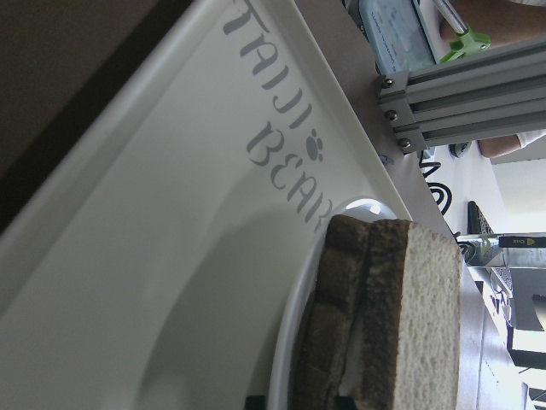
pixel (x=213, y=180) distance from viewpoint = 178 millimetres
pixel (x=13, y=190) ↔ pixel (x=236, y=135) distance = 100 millimetres
lens-to-pixel (x=74, y=235) distance = 129 millimetres
